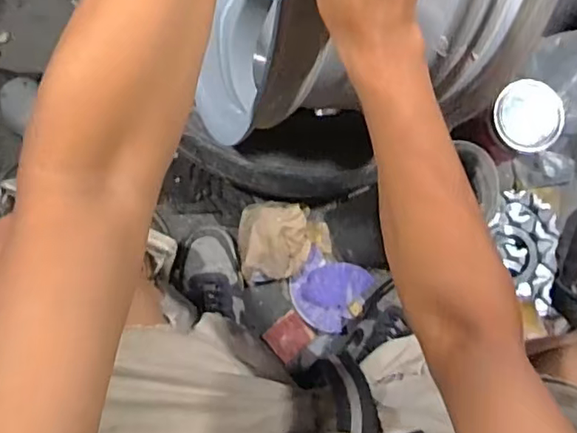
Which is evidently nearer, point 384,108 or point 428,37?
point 384,108

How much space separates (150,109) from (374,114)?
0.494ft

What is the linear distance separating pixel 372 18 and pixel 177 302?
15.04 inches

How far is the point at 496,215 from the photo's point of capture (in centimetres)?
84.3

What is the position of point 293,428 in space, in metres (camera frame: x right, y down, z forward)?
(0.005, 0.187, 0.487)

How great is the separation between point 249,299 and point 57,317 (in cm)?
61.3

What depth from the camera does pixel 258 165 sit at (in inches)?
27.98

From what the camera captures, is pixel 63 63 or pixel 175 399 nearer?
pixel 63 63

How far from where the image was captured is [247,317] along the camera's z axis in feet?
2.788

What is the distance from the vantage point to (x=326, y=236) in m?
0.875

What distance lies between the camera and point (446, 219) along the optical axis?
1.244 ft

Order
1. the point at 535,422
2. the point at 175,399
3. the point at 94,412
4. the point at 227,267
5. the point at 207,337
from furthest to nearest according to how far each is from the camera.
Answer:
the point at 227,267 > the point at 207,337 > the point at 175,399 > the point at 535,422 > the point at 94,412

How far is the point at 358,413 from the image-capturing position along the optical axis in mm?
509

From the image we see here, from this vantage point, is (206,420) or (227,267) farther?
(227,267)

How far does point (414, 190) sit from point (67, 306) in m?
0.233

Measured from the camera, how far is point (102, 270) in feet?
0.883

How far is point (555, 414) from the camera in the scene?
1.090 feet

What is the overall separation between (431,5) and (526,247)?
51.7 centimetres

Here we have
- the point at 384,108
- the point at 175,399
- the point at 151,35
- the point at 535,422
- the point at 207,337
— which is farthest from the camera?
the point at 207,337

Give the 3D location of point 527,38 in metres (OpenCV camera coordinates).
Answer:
(0.207, -0.155, 0.479)

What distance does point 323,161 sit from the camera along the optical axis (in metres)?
0.719

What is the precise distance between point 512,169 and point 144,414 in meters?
0.686

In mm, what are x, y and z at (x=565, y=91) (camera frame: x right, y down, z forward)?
(422, -190, 841)
